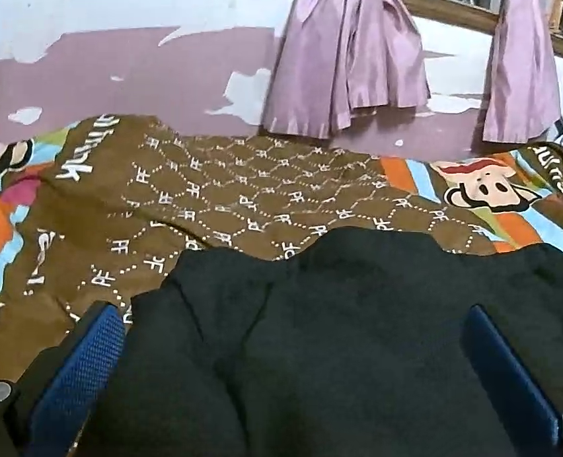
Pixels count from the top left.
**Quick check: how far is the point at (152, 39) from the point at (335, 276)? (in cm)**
The distance is about 98.1 cm.

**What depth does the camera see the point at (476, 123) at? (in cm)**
Around 127.3 cm.

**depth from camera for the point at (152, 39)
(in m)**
It's about 1.009 m away.

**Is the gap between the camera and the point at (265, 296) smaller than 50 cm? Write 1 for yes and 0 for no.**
1

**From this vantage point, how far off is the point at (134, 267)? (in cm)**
Close to 47.2 cm.

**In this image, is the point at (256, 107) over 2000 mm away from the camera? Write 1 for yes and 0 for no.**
0

